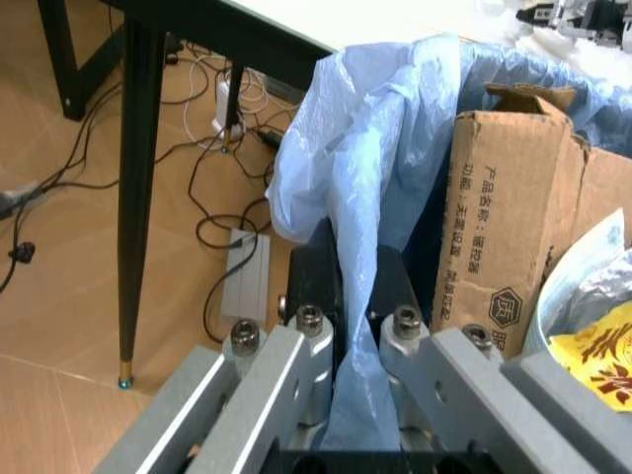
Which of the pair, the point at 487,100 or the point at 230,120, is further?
the point at 230,120

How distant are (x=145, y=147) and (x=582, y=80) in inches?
18.61

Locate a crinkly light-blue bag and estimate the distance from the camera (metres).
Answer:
(364, 148), 0.108 metres

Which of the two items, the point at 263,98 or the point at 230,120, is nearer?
the point at 230,120

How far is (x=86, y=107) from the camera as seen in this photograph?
118.7 centimetres

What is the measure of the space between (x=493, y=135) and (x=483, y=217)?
0.077ft

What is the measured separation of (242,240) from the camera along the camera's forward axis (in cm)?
105.5

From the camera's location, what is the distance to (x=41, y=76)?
1204mm

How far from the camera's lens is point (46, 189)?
3.193ft

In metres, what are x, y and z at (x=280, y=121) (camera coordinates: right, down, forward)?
(-0.141, -0.405, 1.473)

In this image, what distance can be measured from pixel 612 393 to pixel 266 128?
1409 mm

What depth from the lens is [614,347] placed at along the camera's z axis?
0.370 feet

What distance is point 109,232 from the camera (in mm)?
966

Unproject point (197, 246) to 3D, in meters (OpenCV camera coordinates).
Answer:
(-0.369, 0.018, 1.027)

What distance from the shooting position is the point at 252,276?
998mm

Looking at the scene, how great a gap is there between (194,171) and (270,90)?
1.863 feet

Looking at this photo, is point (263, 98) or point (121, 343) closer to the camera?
point (121, 343)

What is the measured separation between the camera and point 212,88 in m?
1.466
